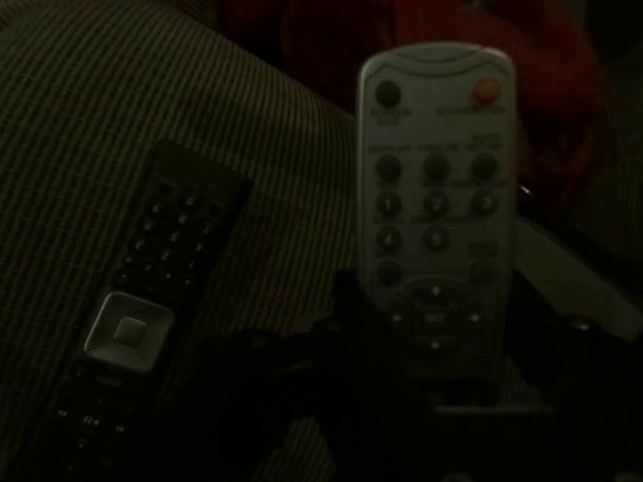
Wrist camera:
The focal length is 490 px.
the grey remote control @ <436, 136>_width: 4.8 centimeters
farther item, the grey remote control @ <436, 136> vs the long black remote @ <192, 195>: The long black remote
